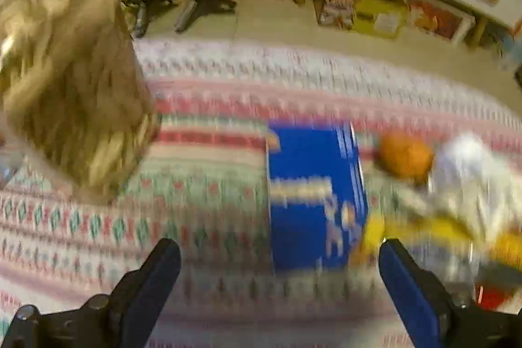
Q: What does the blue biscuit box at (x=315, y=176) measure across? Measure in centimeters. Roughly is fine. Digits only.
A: 5
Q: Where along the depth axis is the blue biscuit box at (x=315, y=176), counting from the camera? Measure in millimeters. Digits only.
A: 161
